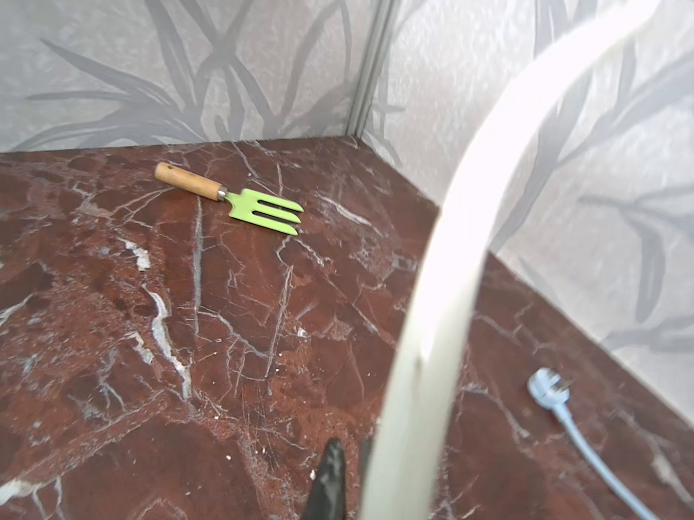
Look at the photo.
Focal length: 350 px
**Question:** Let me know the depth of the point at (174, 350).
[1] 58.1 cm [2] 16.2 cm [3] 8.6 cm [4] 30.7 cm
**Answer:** 4

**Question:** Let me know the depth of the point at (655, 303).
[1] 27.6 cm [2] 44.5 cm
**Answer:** 2

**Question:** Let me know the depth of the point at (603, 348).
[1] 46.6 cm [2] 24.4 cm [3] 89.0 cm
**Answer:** 1

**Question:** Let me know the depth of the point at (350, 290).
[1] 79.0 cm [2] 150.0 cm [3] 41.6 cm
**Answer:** 3

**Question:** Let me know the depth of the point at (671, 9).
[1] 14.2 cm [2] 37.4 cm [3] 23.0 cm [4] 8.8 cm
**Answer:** 2

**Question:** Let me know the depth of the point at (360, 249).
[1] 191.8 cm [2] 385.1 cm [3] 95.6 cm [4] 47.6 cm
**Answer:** 4

